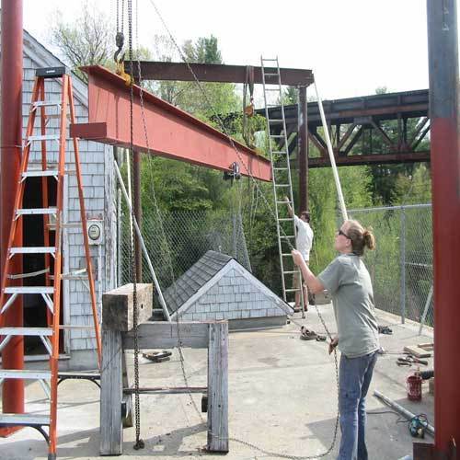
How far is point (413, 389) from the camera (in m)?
5.281
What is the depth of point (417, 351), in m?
7.070
